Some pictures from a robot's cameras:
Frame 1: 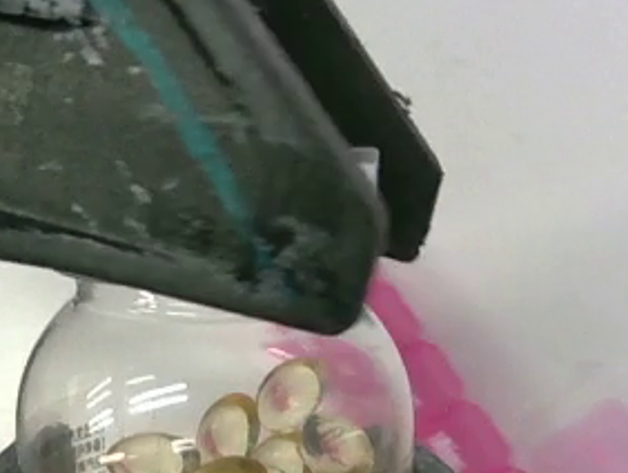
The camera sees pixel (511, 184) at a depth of 371 millimeters.
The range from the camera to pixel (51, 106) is 84 millimeters.
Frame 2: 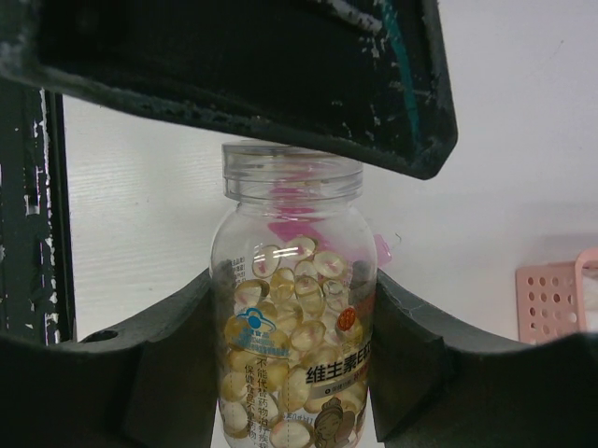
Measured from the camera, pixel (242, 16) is 57 millimeters away.
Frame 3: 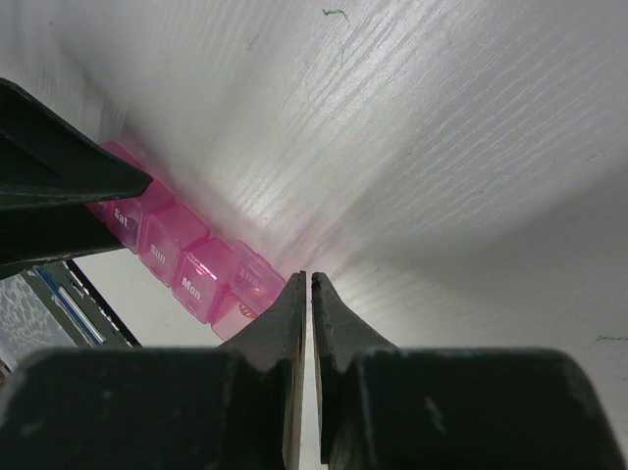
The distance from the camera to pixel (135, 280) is 280 millimeters.
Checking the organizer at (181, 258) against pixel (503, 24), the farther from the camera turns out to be the organizer at (181, 258).
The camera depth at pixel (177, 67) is 169 millimeters.
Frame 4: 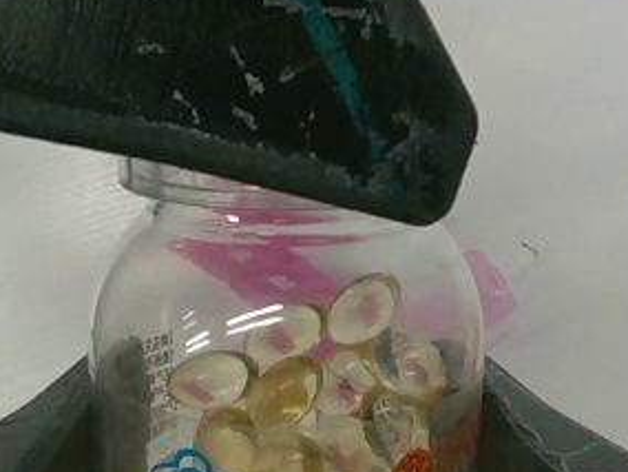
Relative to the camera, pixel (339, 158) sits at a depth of 78 millimeters.
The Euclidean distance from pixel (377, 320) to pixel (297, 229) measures 14 millimeters.
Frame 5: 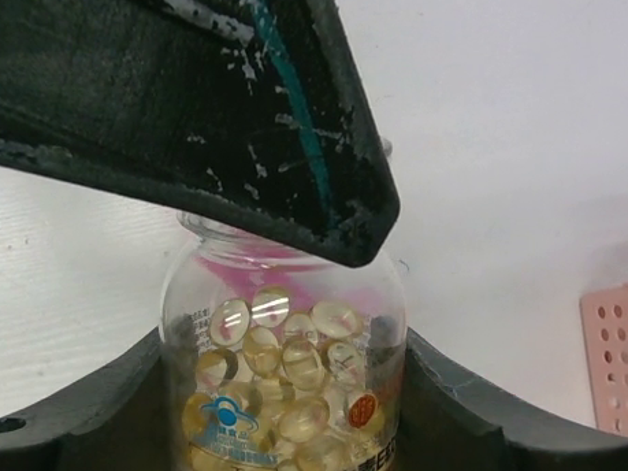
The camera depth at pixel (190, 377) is 92 millimeters.
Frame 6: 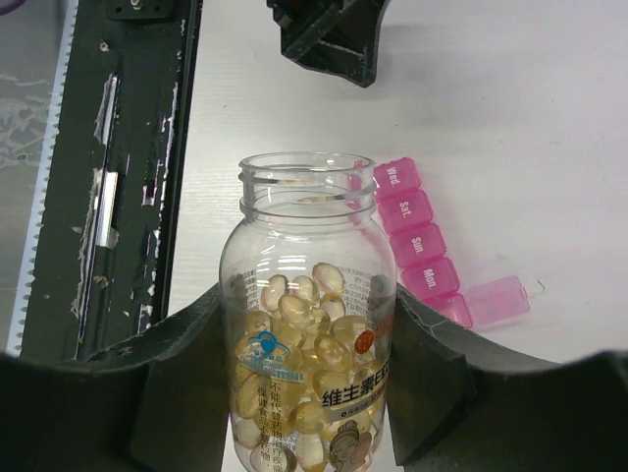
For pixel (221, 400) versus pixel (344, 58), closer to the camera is pixel (221, 400).
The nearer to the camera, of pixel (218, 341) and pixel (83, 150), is pixel (218, 341).
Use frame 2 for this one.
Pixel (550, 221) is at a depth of 398 millimeters.
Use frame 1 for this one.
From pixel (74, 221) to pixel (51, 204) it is 3 millimeters.
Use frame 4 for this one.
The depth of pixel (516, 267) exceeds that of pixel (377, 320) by 258 millimeters.
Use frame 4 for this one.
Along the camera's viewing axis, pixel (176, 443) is 96 millimeters out.
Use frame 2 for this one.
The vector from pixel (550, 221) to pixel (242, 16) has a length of 446 millimeters.
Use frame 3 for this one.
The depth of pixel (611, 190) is 102 millimeters.
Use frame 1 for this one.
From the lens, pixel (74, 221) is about 86 millimeters away.
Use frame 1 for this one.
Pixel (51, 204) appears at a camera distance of 86 millimeters.
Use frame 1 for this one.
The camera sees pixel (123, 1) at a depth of 82 millimeters.
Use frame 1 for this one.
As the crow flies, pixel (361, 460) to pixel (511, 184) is 288 millimeters.
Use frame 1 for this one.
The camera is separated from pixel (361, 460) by 97 millimeters.
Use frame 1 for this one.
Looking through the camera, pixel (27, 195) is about 86 millimeters away.
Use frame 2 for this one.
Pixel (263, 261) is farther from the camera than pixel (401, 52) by 20 millimeters.
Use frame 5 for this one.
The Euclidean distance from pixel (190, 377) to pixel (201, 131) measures 46 millimeters.
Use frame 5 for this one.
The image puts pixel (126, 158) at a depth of 66 millimeters.
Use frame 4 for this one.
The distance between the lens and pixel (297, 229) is 100 millimeters.
